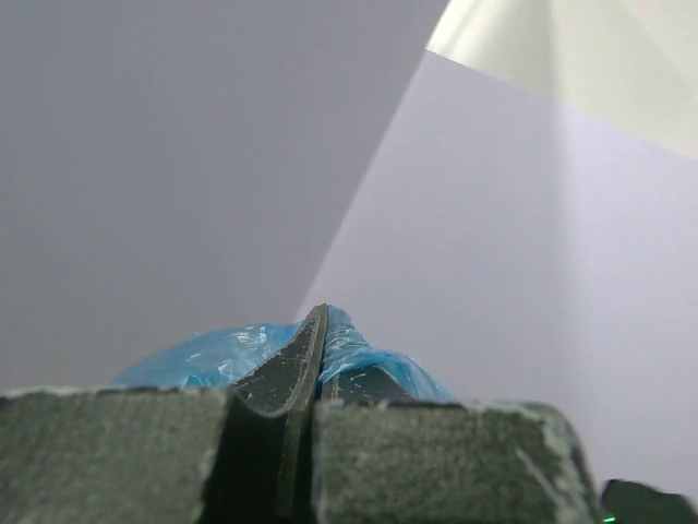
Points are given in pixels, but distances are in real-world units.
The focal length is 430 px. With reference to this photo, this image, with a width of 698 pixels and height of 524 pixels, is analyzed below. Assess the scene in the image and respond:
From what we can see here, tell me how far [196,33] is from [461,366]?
68.1 centimetres

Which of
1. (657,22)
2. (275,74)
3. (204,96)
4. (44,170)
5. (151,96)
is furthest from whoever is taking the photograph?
(657,22)

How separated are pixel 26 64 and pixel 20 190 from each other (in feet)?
0.45

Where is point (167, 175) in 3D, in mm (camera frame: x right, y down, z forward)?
(-252, -125, 595)

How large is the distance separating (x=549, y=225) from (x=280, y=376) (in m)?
0.74

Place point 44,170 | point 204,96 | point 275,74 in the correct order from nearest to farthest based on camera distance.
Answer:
point 44,170 < point 204,96 < point 275,74

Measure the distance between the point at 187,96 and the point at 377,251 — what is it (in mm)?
477

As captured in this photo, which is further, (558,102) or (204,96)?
(558,102)

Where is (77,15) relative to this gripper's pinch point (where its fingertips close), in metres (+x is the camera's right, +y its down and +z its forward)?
(-0.272, -0.274, 0.286)

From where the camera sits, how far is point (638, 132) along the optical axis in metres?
0.72

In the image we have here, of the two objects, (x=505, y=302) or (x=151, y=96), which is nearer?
(x=151, y=96)

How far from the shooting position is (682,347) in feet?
2.08

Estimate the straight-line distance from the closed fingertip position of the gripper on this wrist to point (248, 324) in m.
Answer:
0.80

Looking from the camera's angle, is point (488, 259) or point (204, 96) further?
point (488, 259)

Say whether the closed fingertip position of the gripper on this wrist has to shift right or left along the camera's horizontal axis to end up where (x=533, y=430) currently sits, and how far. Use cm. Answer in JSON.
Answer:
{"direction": "right", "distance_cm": 2.0}

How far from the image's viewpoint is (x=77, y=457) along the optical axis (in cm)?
3.1

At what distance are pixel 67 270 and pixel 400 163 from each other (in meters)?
0.61

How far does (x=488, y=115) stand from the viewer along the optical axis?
0.78 m

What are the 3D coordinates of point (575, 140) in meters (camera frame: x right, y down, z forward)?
(0.376, -0.205, 0.699)

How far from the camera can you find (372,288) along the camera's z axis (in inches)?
35.55

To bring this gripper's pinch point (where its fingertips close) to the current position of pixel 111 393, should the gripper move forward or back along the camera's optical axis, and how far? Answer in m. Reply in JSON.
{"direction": "back", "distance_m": 0.115}

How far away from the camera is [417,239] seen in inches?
33.43

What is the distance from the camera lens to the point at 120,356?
716 mm

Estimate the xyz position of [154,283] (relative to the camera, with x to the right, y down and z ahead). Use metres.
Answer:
(-0.310, 0.030, 0.681)

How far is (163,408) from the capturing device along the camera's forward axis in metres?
0.03

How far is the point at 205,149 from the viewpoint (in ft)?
2.02

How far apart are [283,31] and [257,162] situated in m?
0.20
